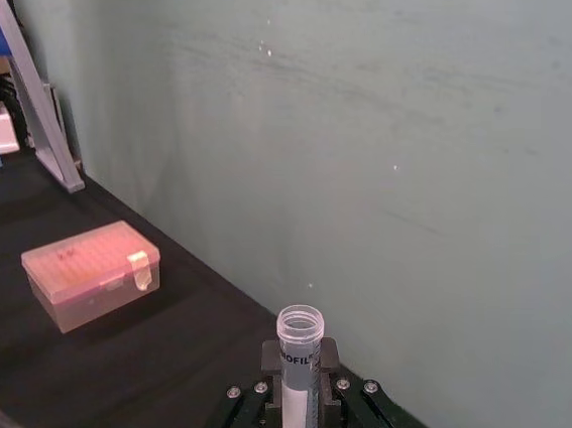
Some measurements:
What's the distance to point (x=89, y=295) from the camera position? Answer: ~389 mm
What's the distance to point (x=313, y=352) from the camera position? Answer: ~146 mm
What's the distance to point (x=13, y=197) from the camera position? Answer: ~592 mm
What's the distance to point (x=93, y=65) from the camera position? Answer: ~1250 mm
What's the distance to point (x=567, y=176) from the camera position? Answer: ~510 mm
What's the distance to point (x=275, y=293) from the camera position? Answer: ~1013 mm
